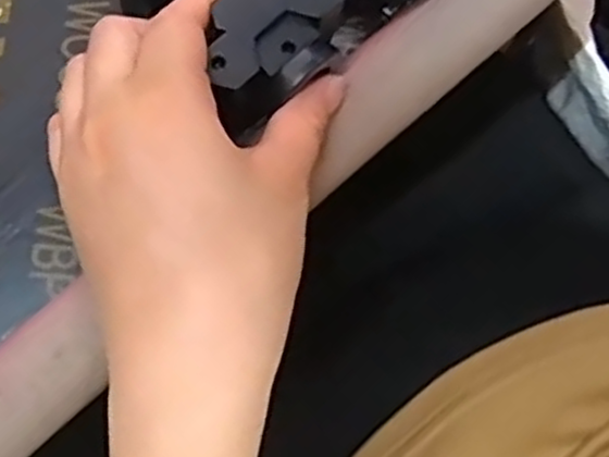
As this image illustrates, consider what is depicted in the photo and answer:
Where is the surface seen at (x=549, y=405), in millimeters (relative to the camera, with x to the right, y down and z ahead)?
(91, 65, 325)

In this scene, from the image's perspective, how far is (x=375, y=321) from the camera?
18.07 inches

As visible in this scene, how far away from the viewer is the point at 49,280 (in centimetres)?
26.9

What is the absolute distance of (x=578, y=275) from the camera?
44.2 centimetres

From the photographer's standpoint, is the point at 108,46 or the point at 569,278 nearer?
the point at 108,46

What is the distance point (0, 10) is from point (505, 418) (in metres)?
0.247

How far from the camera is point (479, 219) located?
44.6 centimetres

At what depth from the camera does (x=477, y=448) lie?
12.57 inches

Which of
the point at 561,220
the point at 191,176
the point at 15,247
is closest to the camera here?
the point at 191,176

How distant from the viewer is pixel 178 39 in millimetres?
234

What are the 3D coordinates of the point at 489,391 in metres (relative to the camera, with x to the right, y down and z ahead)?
(0.070, 0.061, 0.328)

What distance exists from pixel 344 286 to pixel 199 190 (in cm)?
24.9

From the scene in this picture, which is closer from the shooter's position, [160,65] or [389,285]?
[160,65]

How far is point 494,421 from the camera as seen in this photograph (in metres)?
0.322

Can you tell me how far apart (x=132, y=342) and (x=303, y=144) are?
0.270ft

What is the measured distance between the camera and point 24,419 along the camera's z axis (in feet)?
0.817

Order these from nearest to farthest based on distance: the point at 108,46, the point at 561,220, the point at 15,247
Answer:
the point at 108,46
the point at 15,247
the point at 561,220

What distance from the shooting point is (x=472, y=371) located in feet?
1.098

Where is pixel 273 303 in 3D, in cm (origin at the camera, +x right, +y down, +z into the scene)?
(-0.9, 2.0, 22.4)

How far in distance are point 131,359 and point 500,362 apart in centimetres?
16.7

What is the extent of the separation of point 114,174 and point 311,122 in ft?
0.234

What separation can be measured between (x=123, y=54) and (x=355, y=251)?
243 millimetres

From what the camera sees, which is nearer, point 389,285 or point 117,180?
point 117,180
